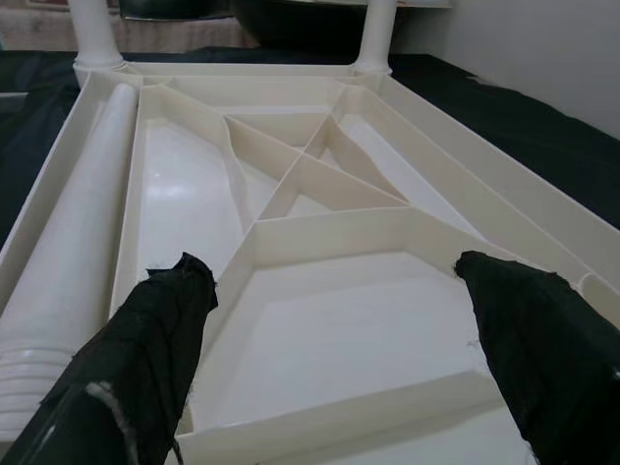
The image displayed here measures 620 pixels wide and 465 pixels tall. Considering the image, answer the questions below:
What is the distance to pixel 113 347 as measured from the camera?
0.064m

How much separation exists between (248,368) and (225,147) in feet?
0.629

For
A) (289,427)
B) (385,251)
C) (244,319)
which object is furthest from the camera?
(385,251)

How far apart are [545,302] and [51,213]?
0.761 ft

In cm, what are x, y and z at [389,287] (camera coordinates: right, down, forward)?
(4.3, 3.0, 21.7)

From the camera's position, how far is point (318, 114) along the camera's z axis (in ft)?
1.159

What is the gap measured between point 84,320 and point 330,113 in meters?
0.272

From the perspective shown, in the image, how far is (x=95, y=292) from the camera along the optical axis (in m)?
0.178

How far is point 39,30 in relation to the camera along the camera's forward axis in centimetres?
78.9

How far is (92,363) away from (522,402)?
76 mm

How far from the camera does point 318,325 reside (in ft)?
0.625

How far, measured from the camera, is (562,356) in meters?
0.068

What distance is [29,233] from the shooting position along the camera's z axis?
19.5 centimetres

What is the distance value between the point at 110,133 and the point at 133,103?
7.4 centimetres

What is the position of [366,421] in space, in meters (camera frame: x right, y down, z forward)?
(0.021, 0.069, 0.147)

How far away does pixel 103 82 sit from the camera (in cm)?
36.8

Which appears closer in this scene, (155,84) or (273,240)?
(273,240)

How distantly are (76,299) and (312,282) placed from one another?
11.0 cm

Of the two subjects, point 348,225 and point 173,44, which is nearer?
point 348,225

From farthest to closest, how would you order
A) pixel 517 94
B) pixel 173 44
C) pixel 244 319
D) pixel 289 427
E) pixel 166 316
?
pixel 173 44 → pixel 517 94 → pixel 244 319 → pixel 289 427 → pixel 166 316

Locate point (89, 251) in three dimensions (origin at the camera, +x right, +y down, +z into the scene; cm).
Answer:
(-10.4, 0.9, 19.2)

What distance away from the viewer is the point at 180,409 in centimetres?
7.5

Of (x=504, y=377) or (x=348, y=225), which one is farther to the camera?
(x=348, y=225)
